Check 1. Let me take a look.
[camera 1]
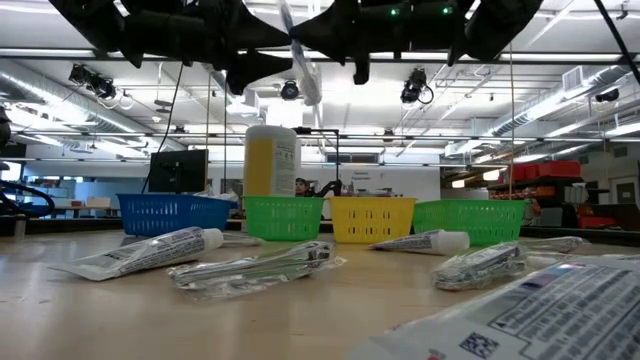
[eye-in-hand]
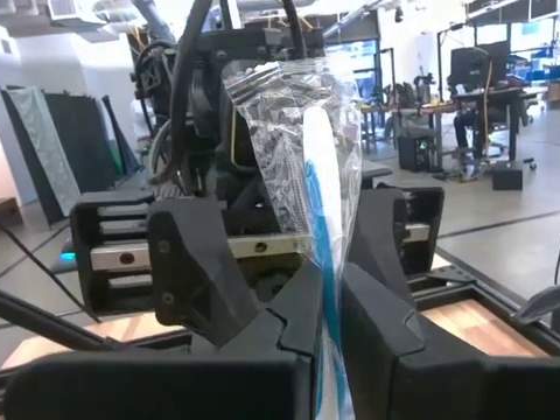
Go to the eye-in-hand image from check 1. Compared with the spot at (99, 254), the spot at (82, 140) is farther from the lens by 477.7 cm.
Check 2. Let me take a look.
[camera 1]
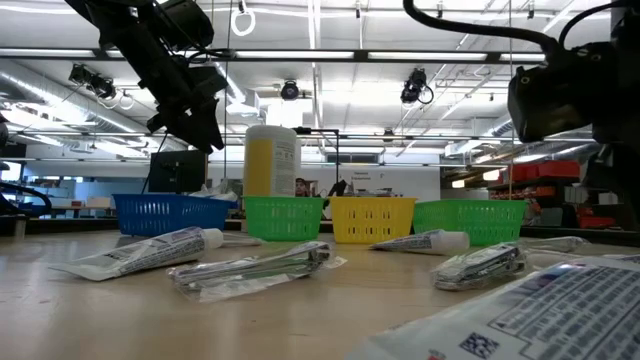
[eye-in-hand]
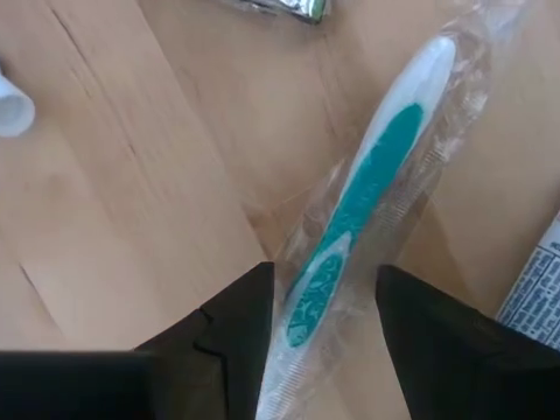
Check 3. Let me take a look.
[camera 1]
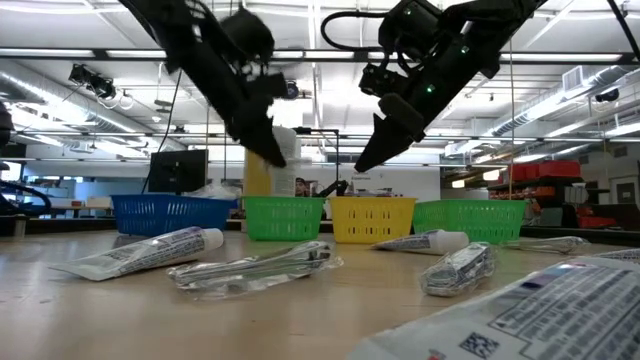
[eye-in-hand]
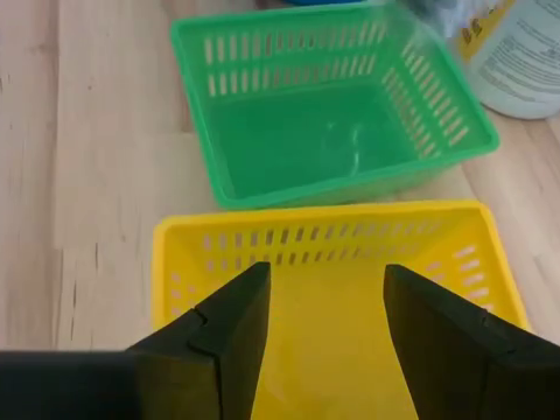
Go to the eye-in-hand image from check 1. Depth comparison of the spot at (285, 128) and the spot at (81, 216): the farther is the spot at (81, 216).
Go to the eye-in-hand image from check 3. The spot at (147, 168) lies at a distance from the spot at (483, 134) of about 19.0 cm.
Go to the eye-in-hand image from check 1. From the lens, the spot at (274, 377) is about 3.4 cm away.
